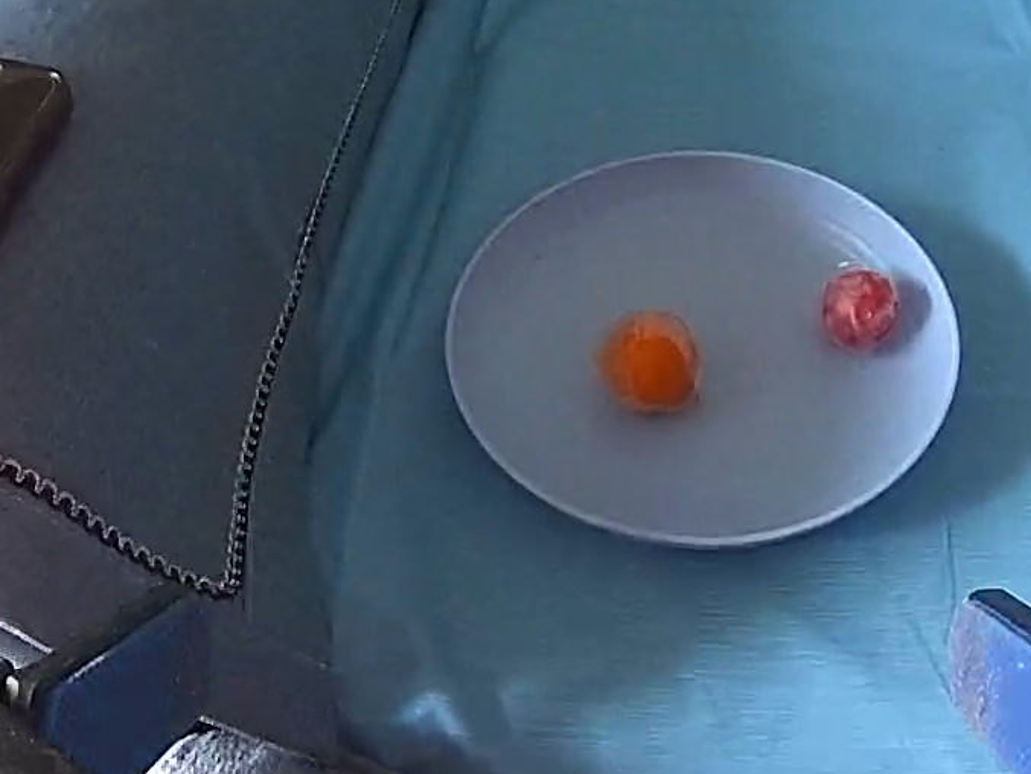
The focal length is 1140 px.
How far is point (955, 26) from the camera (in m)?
0.599
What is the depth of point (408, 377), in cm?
44.7
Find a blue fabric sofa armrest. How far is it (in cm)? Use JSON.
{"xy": [197, 38], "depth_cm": 41.1}
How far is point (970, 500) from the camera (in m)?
0.407
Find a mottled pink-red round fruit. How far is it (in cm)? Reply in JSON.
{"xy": [862, 305], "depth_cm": 43.9}
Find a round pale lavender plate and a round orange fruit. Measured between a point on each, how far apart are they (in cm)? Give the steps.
Round pale lavender plate: at (608, 480), depth ≈ 41.3 cm
Round orange fruit: at (649, 358), depth ≈ 41.8 cm
Offset in the image plane ≈ 4.7 cm
Depth offset = 41.8 - 41.3 = 0.5 cm
Straight-line distance = √(offset in the image plane² + depth offset²) = √(4.7² + 0.5²) = 4.7 cm
